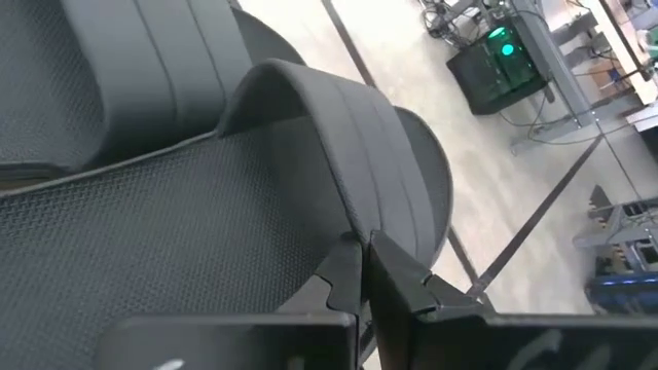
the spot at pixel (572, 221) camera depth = 2.8 m
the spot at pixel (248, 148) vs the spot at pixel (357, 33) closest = the spot at pixel (248, 148)
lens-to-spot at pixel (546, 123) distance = 2.7 m
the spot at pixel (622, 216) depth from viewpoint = 2.8 m
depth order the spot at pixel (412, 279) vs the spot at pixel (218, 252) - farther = the spot at pixel (218, 252)
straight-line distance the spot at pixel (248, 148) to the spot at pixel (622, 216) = 3.7 m
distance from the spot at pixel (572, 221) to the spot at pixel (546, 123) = 0.9 m
